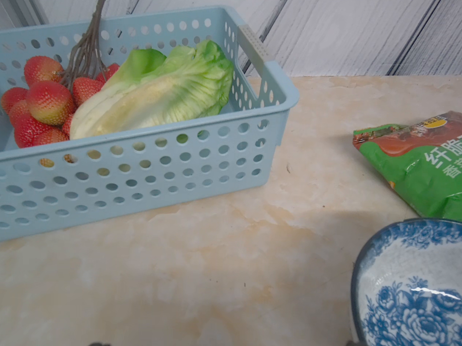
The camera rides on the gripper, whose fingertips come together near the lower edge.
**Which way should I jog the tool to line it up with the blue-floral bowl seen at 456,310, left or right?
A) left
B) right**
B

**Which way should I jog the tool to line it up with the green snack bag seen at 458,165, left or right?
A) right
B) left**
A

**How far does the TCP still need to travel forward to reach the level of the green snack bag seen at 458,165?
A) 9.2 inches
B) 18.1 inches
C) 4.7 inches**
C

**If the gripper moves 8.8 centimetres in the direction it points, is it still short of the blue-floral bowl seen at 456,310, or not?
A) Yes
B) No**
B

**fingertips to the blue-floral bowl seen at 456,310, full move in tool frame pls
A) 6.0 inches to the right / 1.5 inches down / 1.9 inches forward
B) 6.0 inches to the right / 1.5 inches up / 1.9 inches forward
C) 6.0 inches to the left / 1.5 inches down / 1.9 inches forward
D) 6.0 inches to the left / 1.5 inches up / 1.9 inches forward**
A

